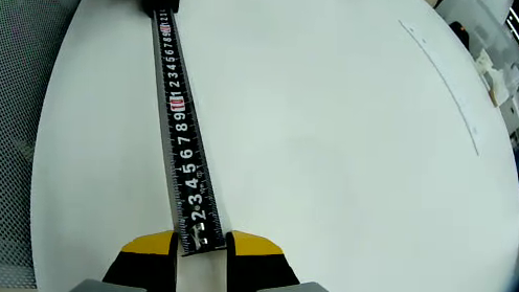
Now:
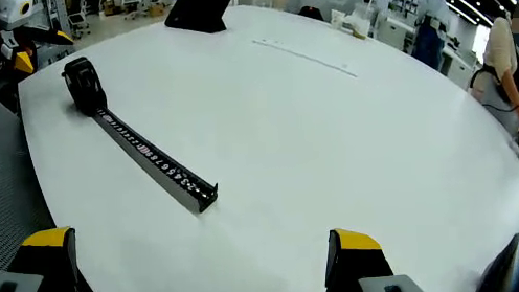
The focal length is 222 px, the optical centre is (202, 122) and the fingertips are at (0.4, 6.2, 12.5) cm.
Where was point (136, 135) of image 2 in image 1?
[182, 74]
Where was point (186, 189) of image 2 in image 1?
[184, 201]
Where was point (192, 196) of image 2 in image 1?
[184, 217]
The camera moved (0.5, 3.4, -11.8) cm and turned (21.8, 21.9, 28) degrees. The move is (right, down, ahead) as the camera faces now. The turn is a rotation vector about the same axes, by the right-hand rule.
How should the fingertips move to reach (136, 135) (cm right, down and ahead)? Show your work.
Same point in image 1: (182, 74)
Lens distortion: small
With the camera's turn undone = (182, 74) rotated by (-21.8, -21.9, -28) degrees = (89, 197)
Disparity in y = 197 - 135 = 62 px
Pixels from centre = 197 - 122 = 75 px
Depth = (focal length × move down - pixels from centre × move ahead) / disparity = (222 × 3.4 - 75 × (-11.8)) / 62 = (754.8 - (-885)) / 62 = 1639.8 / 62 = 26.4 cm
Right of the camera ≈ -8.1 cm
Down from the camera ≈ 1.6 cm
Offset = (right, down, depth) - fingertips = (-8.1, 1.6, 26.4) - (0.4, 6.2, 12.5) = (-8.5, -4.6, 13.9) cm
If I closed now, would that point be between the fingertips? no
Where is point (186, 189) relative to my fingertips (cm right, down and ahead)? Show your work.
Same point in image 1: (184, 201)
Lens distortion: small
With the camera's turn undone = (184, 201) rotated by (-21.8, -21.9, -28) degrees = (159, 352)
Disparity in y = 352 - 189 = 163 px
Pixels from centre = 352 - 122 = 230 px
Depth = (focal length × move down - pixels from centre × move ahead) / disparity = (222 × 3.4 - 230 × (-11.8)) / 163 = (754.8 - (-2714)) / 163 = 3468.8 / 163 = 21.3 cm
Right of the camera ≈ -1.5 cm
Down from the camera ≈ 6.7 cm
Offset = (right, down, depth) - fingertips = (-1.5, 6.7, 21.3) - (0.4, 6.2, 12.5) = (-1.9, 0.5, 8.8) cm
If I closed now, would that point be between the fingertips? no
